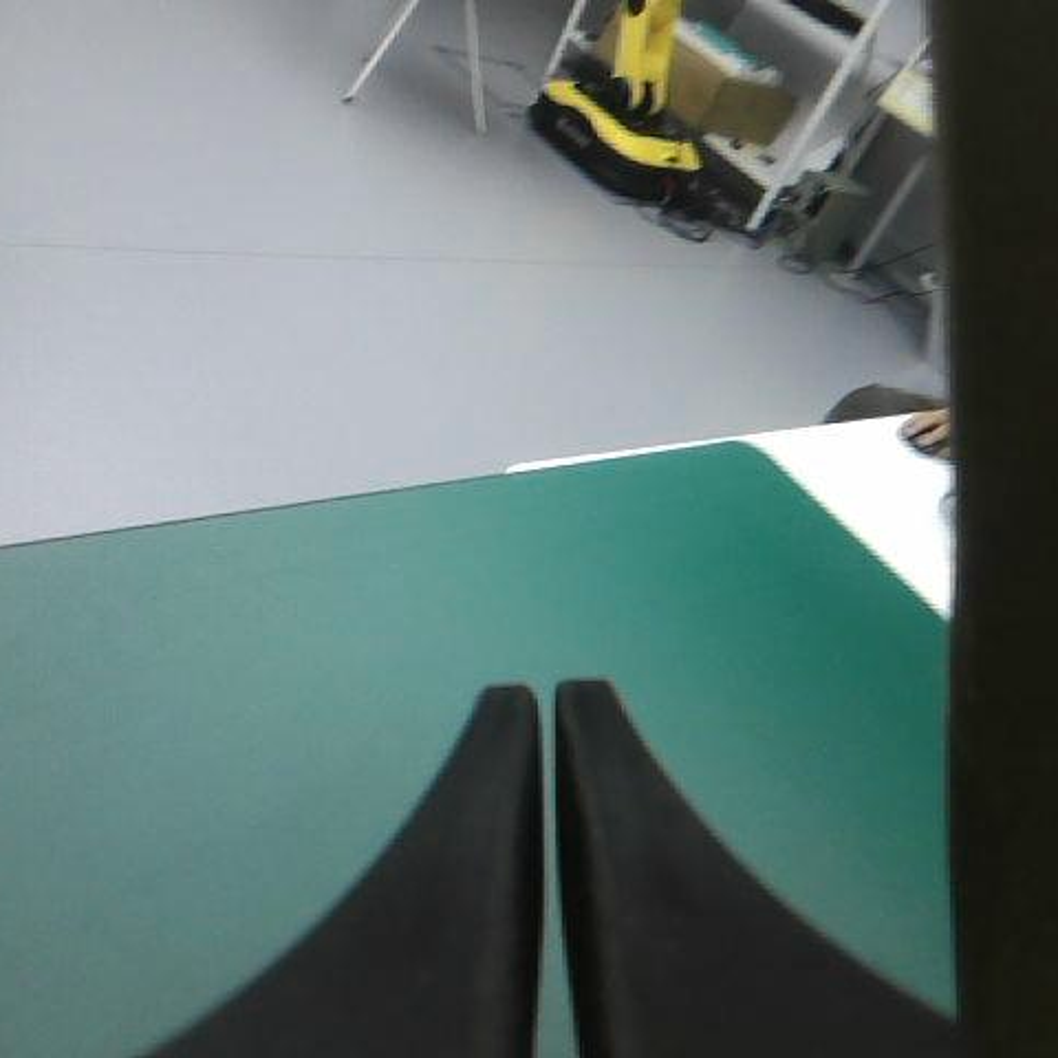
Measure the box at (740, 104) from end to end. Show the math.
Actual size: about 61.5 cm
Endpoints: (672, 57), (779, 131)
Size in the image = sqrt((779 - 672)^2 + (131 - 57)^2) = 130 px
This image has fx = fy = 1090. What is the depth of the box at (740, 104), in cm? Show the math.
Distance = focal length * actual size / size in the image = 1090 * 61.5 / 130 = 515.7 cm
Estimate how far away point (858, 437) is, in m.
1.151
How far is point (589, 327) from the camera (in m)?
3.289
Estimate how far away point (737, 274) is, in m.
4.279
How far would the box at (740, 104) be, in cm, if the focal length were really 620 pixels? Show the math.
Distance = focal length * actual size / size in the image = 620 * 61.5 / 130 = 293.3 cm
